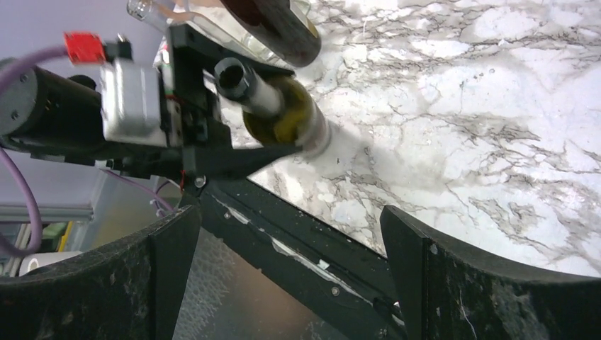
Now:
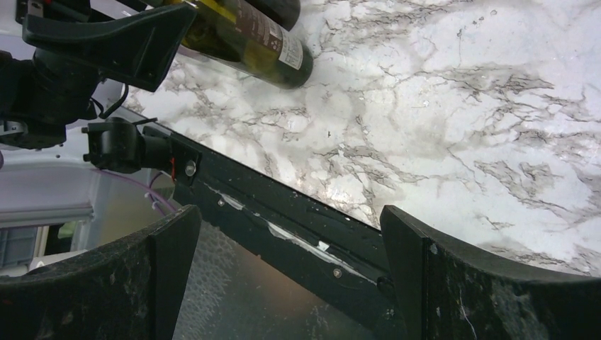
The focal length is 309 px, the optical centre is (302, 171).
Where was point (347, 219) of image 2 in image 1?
[349, 240]
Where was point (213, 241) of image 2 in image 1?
[215, 252]
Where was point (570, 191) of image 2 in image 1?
[551, 231]
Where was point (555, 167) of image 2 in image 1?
[539, 209]
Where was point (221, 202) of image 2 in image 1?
[227, 215]
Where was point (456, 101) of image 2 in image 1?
[455, 143]
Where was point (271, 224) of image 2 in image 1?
[274, 240]
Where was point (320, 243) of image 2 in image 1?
[321, 261]
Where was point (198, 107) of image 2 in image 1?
hidden
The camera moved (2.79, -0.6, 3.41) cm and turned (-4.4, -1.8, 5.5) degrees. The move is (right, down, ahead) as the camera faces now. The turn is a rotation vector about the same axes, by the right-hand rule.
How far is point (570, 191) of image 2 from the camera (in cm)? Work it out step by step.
Match in image 1: (551, 231)
Lens distortion: small
With the camera's turn undone = (551, 231) rotated by (4.4, 1.8, -5.5) degrees = (569, 183)
Shift in y = 183 - 191 = -8 px, too small to triangulate
Depth: about 28.9 cm
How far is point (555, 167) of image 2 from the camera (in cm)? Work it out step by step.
Match in image 1: (539, 209)
Lens distortion: small
With the camera's turn undone = (539, 209) rotated by (4.4, 1.8, -5.5) degrees = (555, 162)
Shift in y = 162 - 167 = -5 px, too small to triangulate
Depth: about 29.5 cm
